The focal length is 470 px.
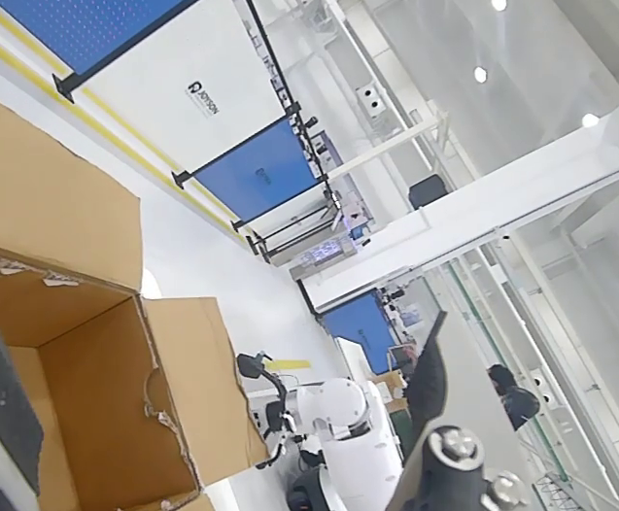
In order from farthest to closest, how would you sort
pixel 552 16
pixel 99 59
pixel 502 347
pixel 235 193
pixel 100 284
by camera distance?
pixel 502 347, pixel 552 16, pixel 235 193, pixel 99 59, pixel 100 284

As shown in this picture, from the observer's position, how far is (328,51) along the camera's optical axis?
292.11 inches

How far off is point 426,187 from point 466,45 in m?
2.42

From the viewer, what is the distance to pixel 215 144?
3.48 m

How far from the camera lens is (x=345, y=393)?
2.420 ft

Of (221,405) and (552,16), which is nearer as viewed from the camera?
(221,405)

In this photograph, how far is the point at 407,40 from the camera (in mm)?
7995

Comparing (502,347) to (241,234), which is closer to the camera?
(241,234)

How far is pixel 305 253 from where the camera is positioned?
249.03 inches

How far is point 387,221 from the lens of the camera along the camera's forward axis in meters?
7.24

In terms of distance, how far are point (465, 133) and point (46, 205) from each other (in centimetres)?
779.4

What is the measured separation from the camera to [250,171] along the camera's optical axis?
159.47 inches

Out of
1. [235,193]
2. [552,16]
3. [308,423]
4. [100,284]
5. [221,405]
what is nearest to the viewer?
[100,284]

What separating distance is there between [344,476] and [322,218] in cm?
502.3

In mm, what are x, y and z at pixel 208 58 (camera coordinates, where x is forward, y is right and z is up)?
(2732, -584, 1152)

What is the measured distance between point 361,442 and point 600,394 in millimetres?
8129

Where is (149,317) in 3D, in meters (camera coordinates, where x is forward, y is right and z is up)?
(0.529, -0.188, -0.073)

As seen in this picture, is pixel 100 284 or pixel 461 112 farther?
pixel 461 112

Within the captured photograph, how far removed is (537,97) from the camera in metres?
7.22

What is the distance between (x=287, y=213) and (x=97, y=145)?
9.225 ft

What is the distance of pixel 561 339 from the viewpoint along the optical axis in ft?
25.28

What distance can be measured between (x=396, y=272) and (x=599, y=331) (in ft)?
10.72

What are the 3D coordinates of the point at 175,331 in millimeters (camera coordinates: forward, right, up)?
(557, -164, -94)
